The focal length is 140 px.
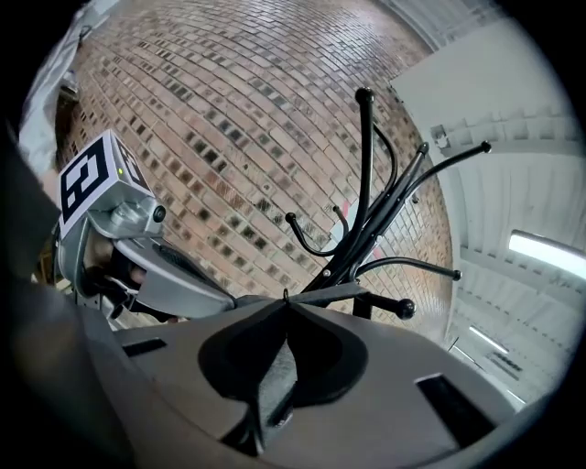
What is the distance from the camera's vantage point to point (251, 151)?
474 millimetres

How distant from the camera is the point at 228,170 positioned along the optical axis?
47.2 cm

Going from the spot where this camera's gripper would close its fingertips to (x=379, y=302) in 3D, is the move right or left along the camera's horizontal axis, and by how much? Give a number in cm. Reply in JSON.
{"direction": "right", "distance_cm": 11.1}

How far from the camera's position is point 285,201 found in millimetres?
540

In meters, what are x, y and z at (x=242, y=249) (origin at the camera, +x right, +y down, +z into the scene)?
(-0.195, 0.070, 0.544)

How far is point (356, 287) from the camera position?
161mm

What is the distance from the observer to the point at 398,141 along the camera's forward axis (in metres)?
0.591

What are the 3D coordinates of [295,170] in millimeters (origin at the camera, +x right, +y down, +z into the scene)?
(21, -246, 523)

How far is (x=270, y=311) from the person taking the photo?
0.088 m

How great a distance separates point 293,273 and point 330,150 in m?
0.567

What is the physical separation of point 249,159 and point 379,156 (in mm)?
634

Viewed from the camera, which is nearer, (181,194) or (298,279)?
(181,194)

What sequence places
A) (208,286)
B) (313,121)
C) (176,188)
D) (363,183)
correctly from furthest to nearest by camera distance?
(313,121) > (176,188) > (363,183) > (208,286)

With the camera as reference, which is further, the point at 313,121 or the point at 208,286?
the point at 313,121

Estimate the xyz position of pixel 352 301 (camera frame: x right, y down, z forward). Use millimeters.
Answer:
(370, 413, 733)

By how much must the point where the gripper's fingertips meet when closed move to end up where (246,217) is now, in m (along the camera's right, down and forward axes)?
(-0.161, -0.112, 0.416)

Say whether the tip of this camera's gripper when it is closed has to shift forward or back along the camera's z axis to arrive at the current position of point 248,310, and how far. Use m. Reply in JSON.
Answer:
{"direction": "back", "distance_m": 0.021}

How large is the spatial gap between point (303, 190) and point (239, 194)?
25.3 centimetres

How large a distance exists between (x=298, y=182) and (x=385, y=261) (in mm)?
430

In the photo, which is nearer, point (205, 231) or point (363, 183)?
point (363, 183)

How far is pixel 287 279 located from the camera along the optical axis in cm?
61.3

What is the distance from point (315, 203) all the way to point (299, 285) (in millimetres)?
383

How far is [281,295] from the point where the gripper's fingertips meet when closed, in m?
0.572

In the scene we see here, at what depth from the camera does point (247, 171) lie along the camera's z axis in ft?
1.600

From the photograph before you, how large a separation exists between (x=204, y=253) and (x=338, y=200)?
2.013 ft

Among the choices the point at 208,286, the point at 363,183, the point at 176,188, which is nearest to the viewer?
the point at 208,286

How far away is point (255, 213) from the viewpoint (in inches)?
20.73
